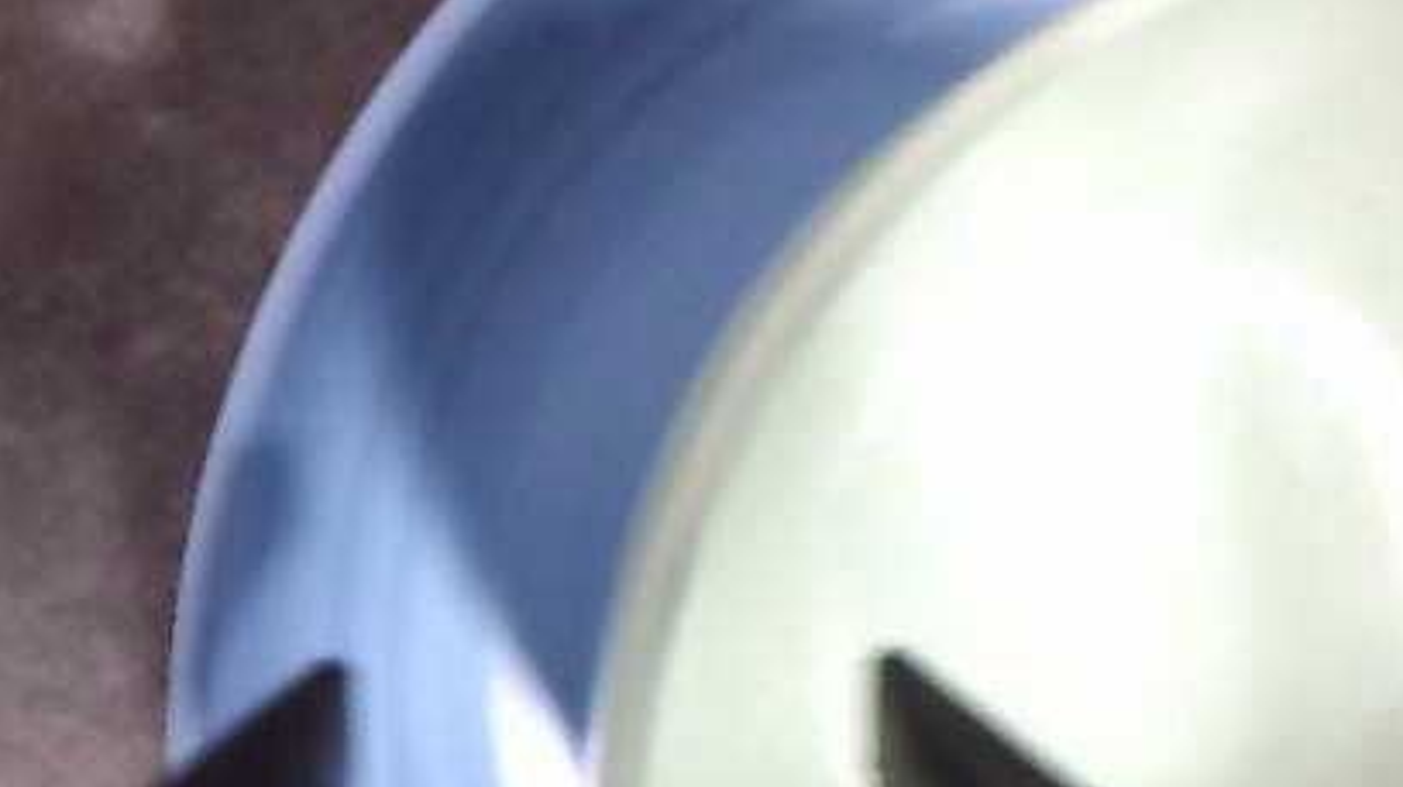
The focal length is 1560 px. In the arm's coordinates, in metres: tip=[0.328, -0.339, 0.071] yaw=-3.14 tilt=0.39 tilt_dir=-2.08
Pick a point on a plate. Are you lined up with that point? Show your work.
Plate: pixel (493, 290)
Going straight down, the gripper lands at: (630, 699)
Gap right in the picture: about -0.007 m
Gap up in the picture: about 0.033 m
Picture right, in the arm's axes = (cos(yaw), sin(yaw)) = (cos(-3.14), sin(-3.14)) = (-1.000, -0.002)
Picture up, in the arm's axes = (-sin(yaw), cos(yaw)) = (0.002, -1.000)
Move = gap right * picture right + gap up * picture up = -0.007 * (-1.000, -0.002) + 0.033 * (0.002, -1.000) = (0.007, -0.033) m
New position = tip + move = (0.328, -0.339) + (0.007, -0.033) = (0.335, -0.372) m
Distance to move = sqrt(0.007^2 + (-0.033)^2) = 0.034 m
Lined up (within 0.02 m)? 0.034 >= 0.02, so no
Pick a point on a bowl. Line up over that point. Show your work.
Bowl: pixel (1212, 530)
Going straight down, the gripper lands at: (630, 699)
Gap right in the picture: about 0.073 m
Gap up in the picture: about 0.006 m
Picture right, in the arm's axes = (cos(yaw), sin(yaw)) = (cos(-3.14), sin(-3.14)) = (-1.000, -0.002)
Picture up, in the arm's axes = (-sin(yaw), cos(yaw)) = (0.002, -1.000)
Move = gap right * picture right + gap up * picture up = 0.073 * (-1.000, -0.002) + 0.006 * (0.002, -1.000) = (-0.073, -0.006) m
New position = tip + move = (0.328, -0.339) + (-0.073, -0.006) = (0.255, -0.345) m
Distance to move = sqrt((-0.073)^2 + (-0.006)^2) = 0.073 m
Lined up before the move (within 0.02 m)? 0.073 >= 0.02, so no
